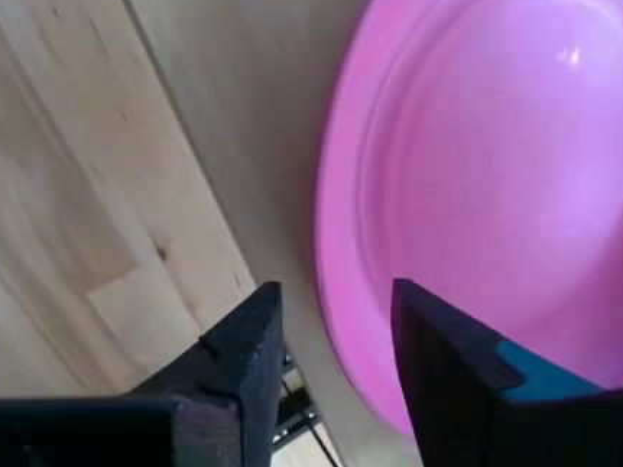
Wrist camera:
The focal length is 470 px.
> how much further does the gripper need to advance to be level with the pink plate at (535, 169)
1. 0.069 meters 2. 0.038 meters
1
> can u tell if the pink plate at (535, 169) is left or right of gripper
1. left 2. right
2
